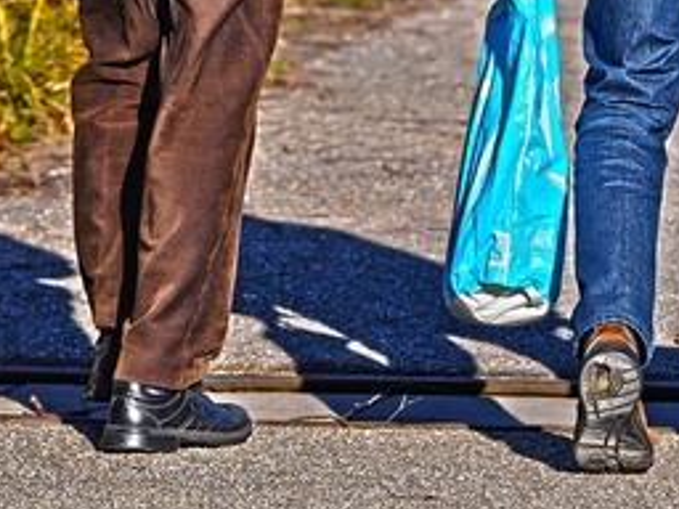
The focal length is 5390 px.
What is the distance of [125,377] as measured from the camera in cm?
1020

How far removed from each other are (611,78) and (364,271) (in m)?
3.48

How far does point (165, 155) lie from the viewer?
10.1m

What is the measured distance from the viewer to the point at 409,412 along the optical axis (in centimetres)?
1090

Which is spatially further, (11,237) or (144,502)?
(11,237)

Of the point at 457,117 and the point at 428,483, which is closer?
the point at 428,483

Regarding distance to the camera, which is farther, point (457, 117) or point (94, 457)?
point (457, 117)

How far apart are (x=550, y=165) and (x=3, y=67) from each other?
7445 millimetres

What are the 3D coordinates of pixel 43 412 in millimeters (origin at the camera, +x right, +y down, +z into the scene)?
(-597, 319, 10906)

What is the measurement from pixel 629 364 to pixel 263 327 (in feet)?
8.90

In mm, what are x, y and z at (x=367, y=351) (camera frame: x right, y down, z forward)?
(61, 212, 11817)

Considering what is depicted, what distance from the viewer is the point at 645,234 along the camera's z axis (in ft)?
32.6

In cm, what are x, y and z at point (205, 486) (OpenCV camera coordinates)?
(-24, 42, 981)

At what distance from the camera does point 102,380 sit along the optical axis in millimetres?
10722

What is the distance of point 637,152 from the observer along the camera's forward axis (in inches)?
390

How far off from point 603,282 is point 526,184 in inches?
9.1

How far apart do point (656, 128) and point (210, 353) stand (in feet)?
3.41

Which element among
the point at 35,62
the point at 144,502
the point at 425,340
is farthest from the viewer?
the point at 35,62

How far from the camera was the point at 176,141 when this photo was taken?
10.1m

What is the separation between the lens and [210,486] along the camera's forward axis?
9.81 meters

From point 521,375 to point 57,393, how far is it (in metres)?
0.99

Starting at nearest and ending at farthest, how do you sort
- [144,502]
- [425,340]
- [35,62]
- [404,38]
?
[144,502]
[425,340]
[35,62]
[404,38]

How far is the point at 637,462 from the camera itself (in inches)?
385
